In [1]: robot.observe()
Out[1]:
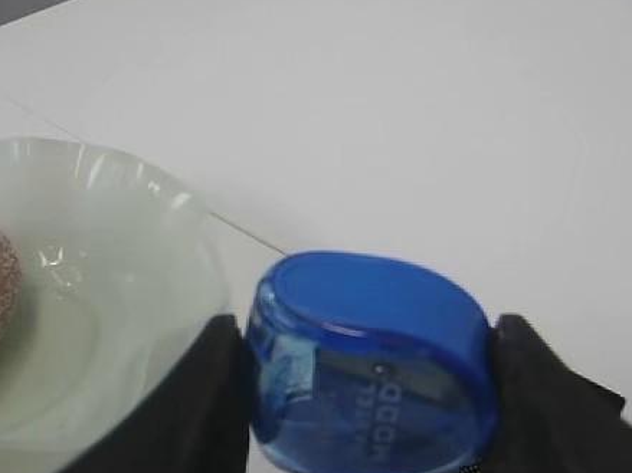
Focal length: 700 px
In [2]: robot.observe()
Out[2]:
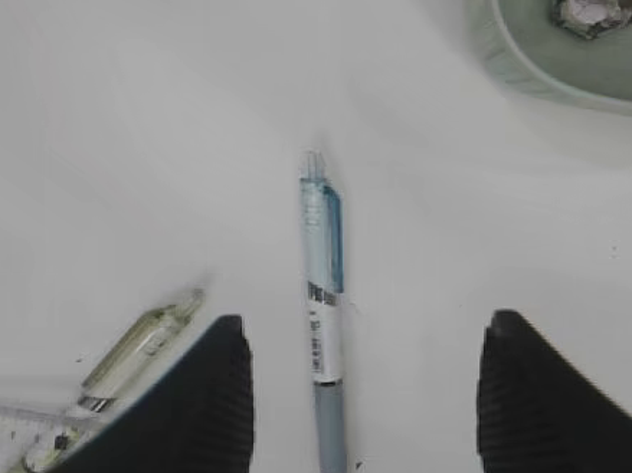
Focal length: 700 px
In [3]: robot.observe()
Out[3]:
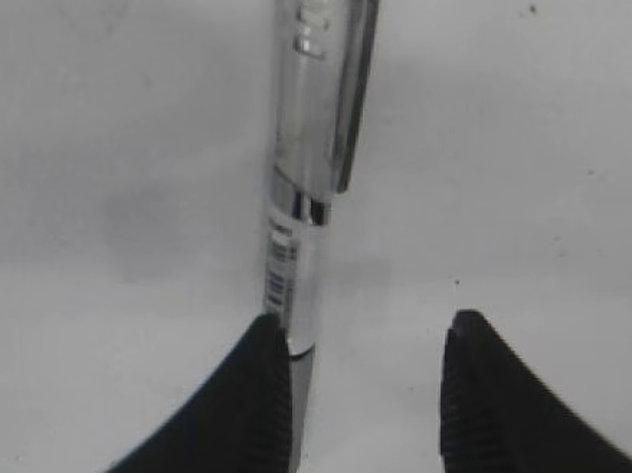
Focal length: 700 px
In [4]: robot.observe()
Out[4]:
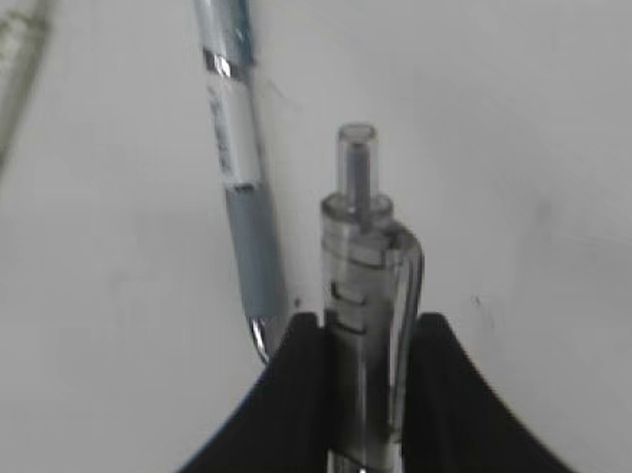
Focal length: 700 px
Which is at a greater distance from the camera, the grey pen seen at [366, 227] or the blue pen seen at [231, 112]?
The blue pen.
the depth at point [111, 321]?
Approx. 24.3 cm.
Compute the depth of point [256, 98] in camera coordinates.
Approx. 21.9 cm.
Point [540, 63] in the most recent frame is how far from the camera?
Approx. 20.0 cm.
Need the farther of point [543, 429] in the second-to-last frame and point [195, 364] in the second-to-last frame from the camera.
Point [195, 364] in the second-to-last frame.
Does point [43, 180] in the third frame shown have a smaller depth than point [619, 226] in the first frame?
Yes.
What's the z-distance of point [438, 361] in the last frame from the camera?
Approx. 9.7 cm.
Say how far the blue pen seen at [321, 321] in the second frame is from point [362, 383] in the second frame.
Approx. 3.4 cm.
